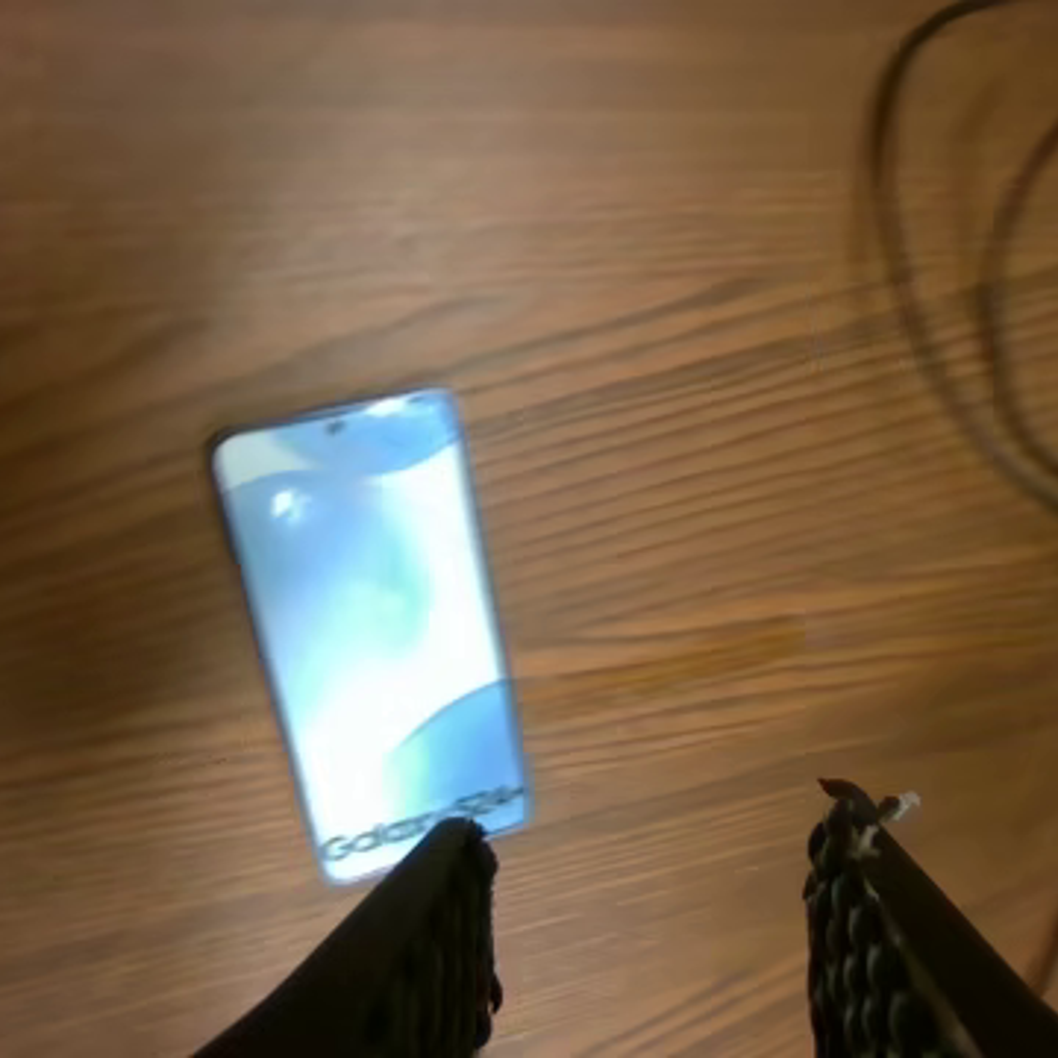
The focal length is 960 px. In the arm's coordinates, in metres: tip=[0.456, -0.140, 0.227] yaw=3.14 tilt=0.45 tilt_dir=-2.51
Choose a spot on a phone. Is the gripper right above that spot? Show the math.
Phone: at (345, 495)
Spot straight below the gripper: (356, 507)
Error right in the image: about -0.003 m
Error up in the image: about 0.004 m
Image right, in the arm's axes = (cos(yaw), sin(yaw)) = (cos(3.14), sin(3.14)) = (-1.000, 0.002)
Image up, in the arm's axes = (-sin(yaw), cos(yaw)) = (-0.002, -1.000)
Move = error right * image right + error up * image up = -0.003 * (-1.000, 0.002) + 0.004 * (-0.002, -1.000) = (0.003, -0.004) m
New position = tip + move = (0.456, -0.140) + (0.003, -0.004) = (0.459, -0.144) m
Length of the move = sqrt(0.003^2 + (-0.004)^2) = 0.005 m
Lined up (within 0.02 m)? 0.005 < 0.02, so yes
